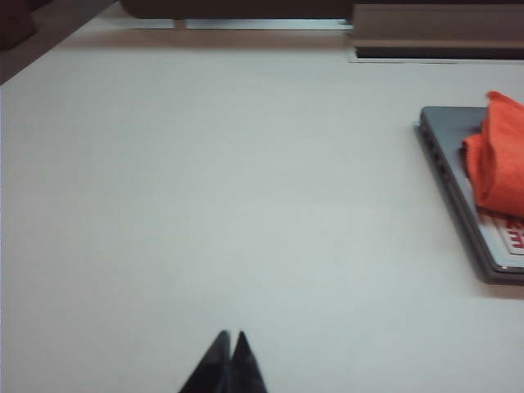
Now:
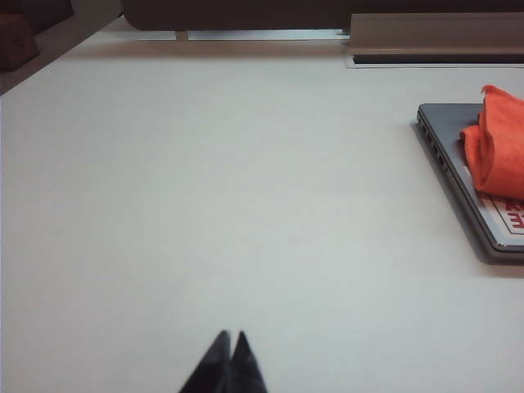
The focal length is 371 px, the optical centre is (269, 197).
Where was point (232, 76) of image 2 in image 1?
[231, 70]
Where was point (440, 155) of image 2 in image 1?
[442, 164]
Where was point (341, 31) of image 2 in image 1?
[343, 21]
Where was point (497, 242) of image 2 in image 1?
[495, 263]
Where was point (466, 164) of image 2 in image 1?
[467, 176]
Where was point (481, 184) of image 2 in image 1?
[482, 200]
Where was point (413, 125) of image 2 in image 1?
[415, 128]
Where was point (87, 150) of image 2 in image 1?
[83, 152]
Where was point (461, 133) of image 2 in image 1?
[463, 142]
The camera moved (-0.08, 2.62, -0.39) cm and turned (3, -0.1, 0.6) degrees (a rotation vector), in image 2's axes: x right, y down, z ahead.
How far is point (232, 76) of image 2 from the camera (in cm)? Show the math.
Same point in image 1: (231, 70)
Lens distortion: small
Corrected for the turn = (231, 70) rotated by (-3, 0.1, -0.6) degrees = (231, 92)
Shift in y = 92 - 76 = 16 px
Pixels from centre = 92 - 197 = -105 px
Depth = (focal length * move down - pixels from centre * move ahead) / shift = (371 * 2.62 - (-105) * (-0.39)) / 16 = (972.02 - 40.95) / 16 = 931.07 / 16 = 58.2 cm
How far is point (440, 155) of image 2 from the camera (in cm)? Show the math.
Same point in image 1: (442, 164)
Lens distortion: small
Corrected for the turn = (442, 164) rotated by (-3, 0.1, -0.6) degrees = (442, 182)
Shift in y = 182 - 155 = 27 px
Pixels from centre = 182 - 197 = -15 px
Depth = (focal length * move down - pixels from centre * move ahead) / shift = (371 * 2.62 - (-15) * (-0.39)) / 27 = (972.02 - 5.85) / 27 = 966.17 / 27 = 35.8 cm
